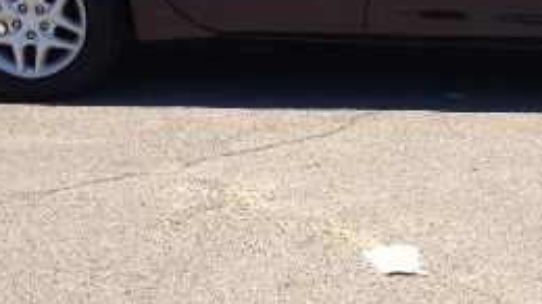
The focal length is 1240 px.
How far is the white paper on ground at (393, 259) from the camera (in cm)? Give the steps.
Edges: (364, 259), (421, 259)
True span: about 17.2 cm
Span in the image = 421 - 364 = 57 px
Distance from the camera = focal length * true span / span in the image = 1240 * 17.2 / 57 = 374.2 cm
